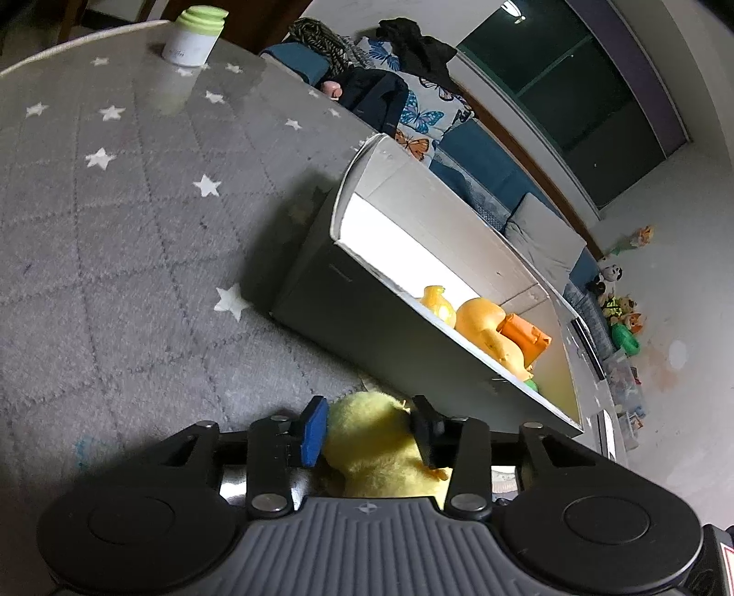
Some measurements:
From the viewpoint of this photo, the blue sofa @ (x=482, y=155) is 1686 millimeters away.
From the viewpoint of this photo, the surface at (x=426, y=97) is 1292 millimeters away.
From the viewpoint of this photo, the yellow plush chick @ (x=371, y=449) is 149 millimeters away.
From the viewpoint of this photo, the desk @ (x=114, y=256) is 145 millimeters away.
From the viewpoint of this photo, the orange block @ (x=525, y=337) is 280 millimeters away.
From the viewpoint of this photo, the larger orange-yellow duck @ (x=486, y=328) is 279 millimeters away.
